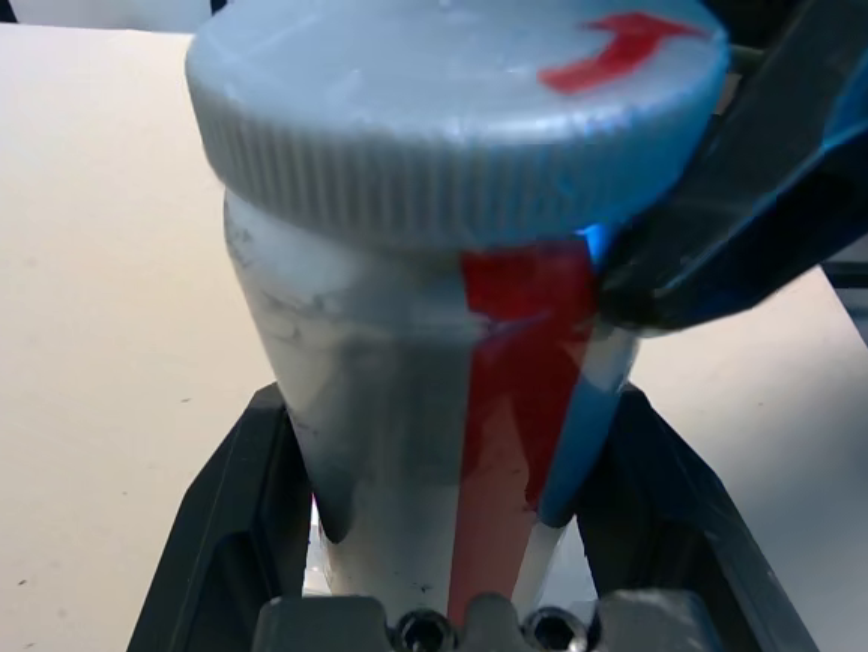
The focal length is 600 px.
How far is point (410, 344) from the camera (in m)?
0.068
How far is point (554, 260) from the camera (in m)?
0.063
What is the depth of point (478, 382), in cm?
7.1
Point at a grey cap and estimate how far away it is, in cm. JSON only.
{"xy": [449, 123], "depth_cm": 5.5}
